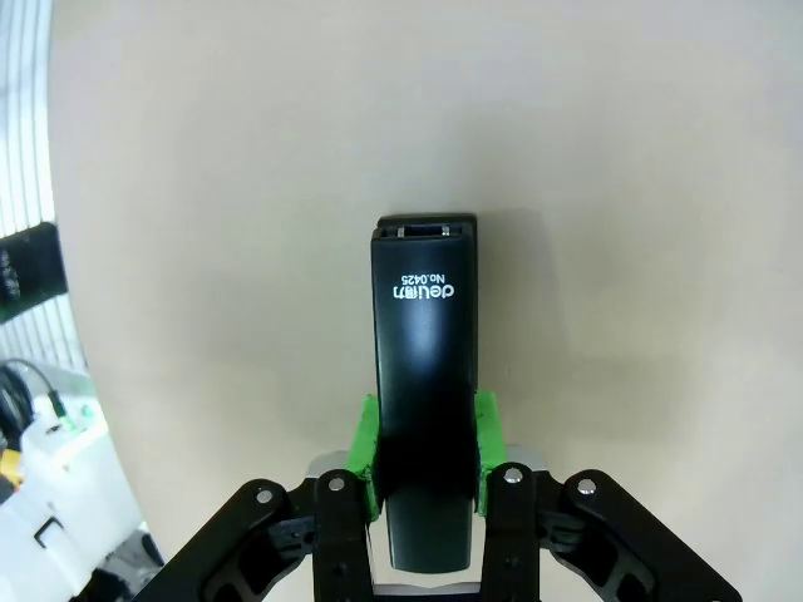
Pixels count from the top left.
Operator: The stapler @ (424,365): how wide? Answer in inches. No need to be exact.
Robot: 1
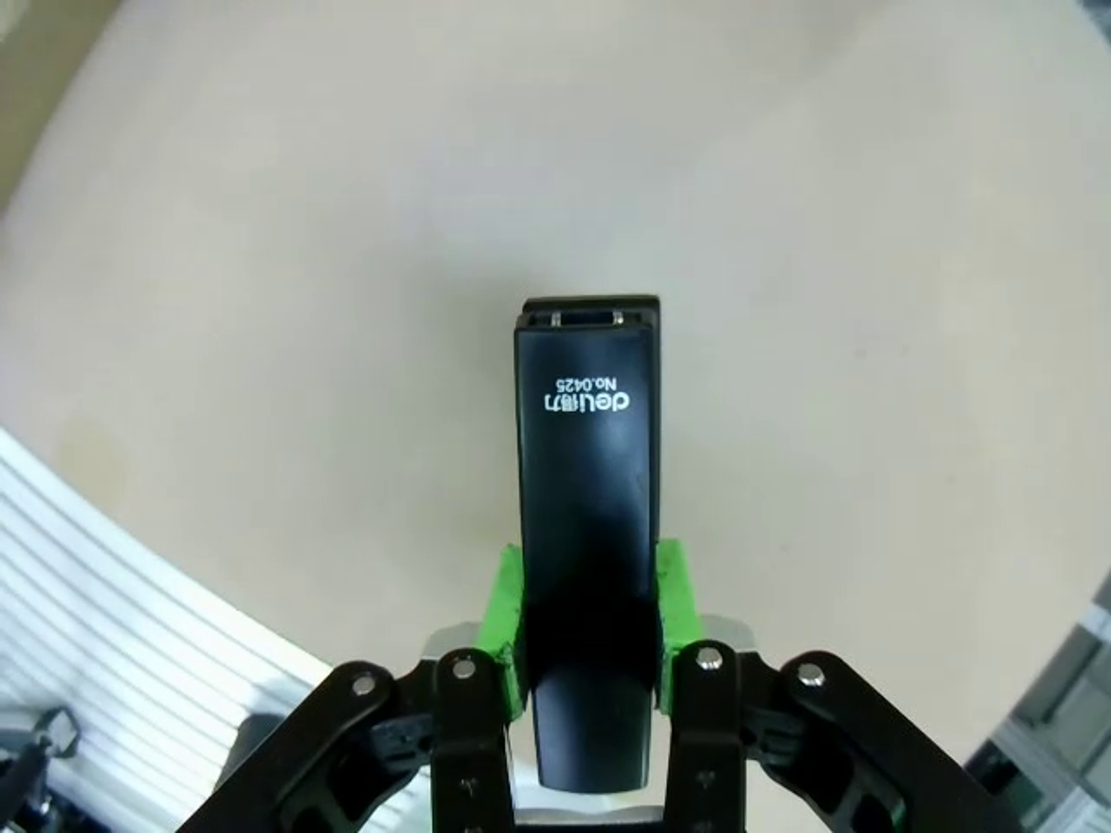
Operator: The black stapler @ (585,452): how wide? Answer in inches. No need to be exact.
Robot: 1
